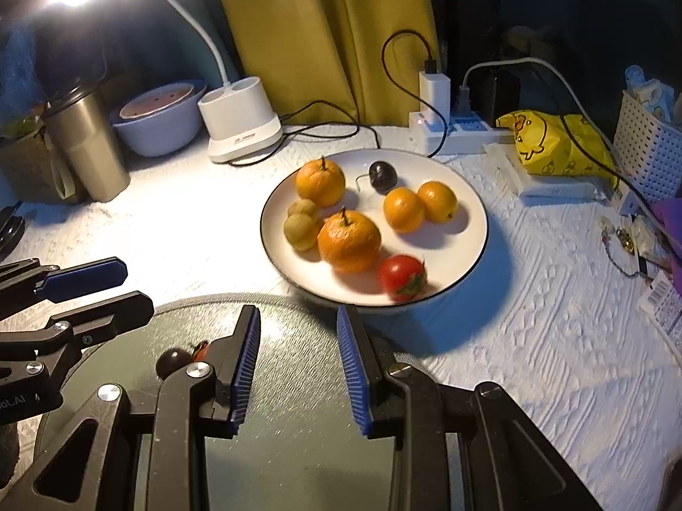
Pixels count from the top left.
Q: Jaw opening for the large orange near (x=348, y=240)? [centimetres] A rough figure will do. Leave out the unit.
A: 4
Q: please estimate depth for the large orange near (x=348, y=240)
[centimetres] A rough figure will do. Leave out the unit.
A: 19
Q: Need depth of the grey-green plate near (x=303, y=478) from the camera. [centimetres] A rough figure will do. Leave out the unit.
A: 12
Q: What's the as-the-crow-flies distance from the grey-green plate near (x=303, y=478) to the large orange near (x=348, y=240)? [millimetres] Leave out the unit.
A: 148
